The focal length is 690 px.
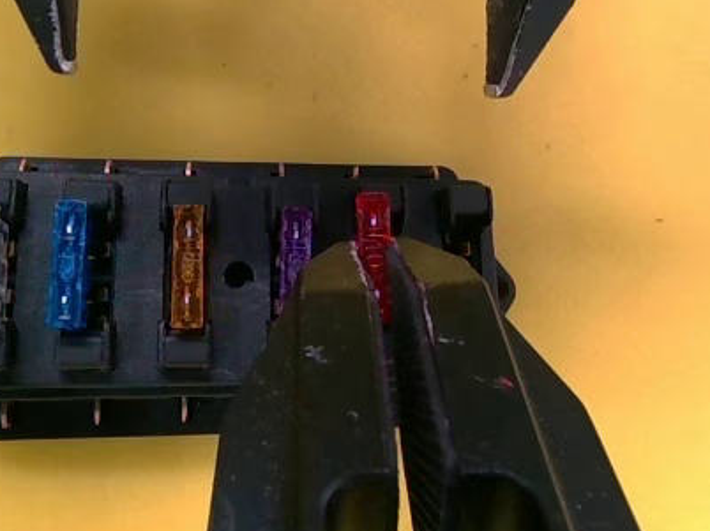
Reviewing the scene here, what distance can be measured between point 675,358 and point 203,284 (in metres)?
0.099

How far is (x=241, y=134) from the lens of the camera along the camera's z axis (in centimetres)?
14.0

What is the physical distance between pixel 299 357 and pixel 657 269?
108mm

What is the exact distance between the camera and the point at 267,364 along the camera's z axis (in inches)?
2.75

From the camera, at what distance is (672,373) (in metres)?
0.149

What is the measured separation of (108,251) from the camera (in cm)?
11.3

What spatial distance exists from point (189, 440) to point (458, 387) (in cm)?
7.6

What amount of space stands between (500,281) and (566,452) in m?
0.073

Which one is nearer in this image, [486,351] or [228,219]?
[486,351]

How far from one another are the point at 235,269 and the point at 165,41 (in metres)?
0.054

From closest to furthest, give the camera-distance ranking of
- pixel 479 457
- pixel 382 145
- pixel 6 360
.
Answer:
1. pixel 479 457
2. pixel 6 360
3. pixel 382 145

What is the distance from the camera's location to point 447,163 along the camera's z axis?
14.7 centimetres

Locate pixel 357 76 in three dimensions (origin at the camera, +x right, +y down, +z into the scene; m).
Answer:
(0.001, -0.041, 0.147)

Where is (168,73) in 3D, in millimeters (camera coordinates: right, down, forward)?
(-39, -40, 138)

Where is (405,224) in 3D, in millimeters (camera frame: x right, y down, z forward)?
(9, -7, 126)

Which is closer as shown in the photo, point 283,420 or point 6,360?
point 283,420

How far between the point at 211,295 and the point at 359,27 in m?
0.071

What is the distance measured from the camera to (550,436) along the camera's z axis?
65 millimetres

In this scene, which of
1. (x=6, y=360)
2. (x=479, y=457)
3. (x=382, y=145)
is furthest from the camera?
(x=382, y=145)

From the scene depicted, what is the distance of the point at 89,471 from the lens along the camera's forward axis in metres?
0.124

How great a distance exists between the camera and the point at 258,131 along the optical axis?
14.1 centimetres

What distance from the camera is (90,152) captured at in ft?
0.438

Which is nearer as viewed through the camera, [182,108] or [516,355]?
[516,355]
